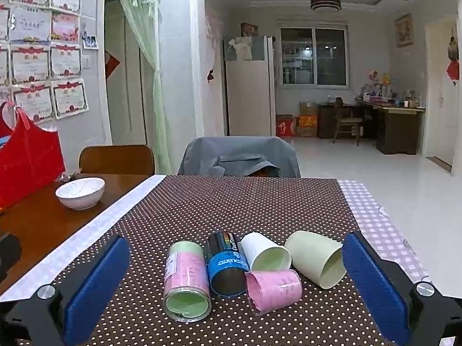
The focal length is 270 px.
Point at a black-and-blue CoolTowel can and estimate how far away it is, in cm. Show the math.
Pixel: (226, 264)
Edge pixels: (207, 267), (246, 261)
Apparent span = sqrt((246 - 207)^2 + (267 - 261)^2) = 39 px
True span: about 6.0 cm
Distance from the camera = focal length * true span / apparent span = 270 * 6.0 / 39 = 41.5 cm
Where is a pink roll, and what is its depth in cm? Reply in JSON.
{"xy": [272, 292], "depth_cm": 32.9}
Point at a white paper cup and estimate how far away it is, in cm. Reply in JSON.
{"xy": [264, 255], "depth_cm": 40.7}
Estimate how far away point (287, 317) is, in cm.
33.5
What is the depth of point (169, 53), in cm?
238.6
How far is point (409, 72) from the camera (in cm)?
359.3
